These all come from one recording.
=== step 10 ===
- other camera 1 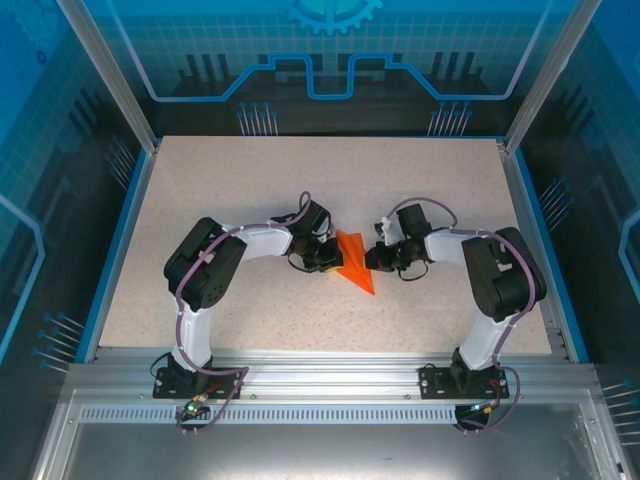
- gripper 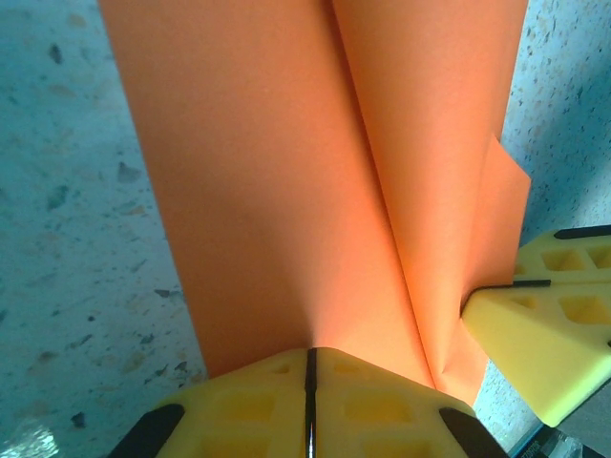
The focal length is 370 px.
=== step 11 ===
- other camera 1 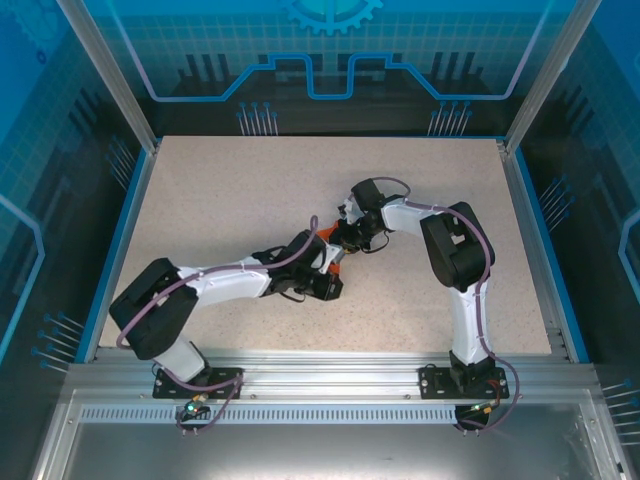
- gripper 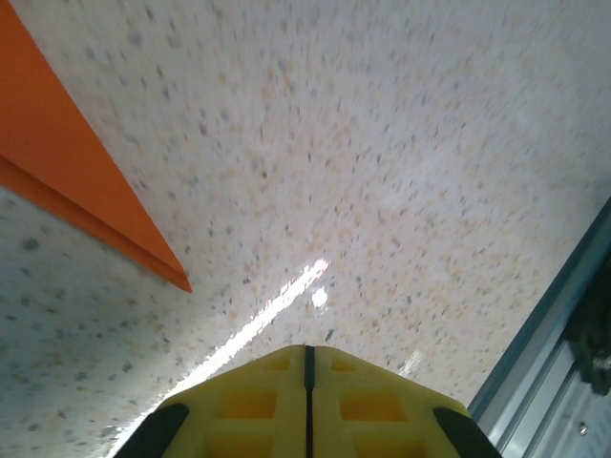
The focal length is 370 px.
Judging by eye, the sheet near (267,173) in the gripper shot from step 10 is 66 millimetres from the camera.
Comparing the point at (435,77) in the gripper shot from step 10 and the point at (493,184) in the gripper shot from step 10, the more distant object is the point at (493,184) in the gripper shot from step 10.
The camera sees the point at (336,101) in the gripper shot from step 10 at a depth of 68 millimetres.
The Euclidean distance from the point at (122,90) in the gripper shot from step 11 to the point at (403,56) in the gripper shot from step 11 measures 130 millimetres.
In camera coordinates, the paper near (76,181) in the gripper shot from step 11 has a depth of 109 millimetres.
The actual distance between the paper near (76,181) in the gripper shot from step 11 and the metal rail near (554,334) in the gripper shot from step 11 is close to 300 millimetres.
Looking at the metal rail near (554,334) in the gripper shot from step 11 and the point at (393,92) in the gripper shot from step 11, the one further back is the metal rail near (554,334) in the gripper shot from step 11.
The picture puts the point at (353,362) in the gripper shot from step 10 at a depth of 80 millimetres.
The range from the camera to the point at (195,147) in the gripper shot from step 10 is 56 millimetres.
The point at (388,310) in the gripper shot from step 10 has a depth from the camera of 105 millimetres.
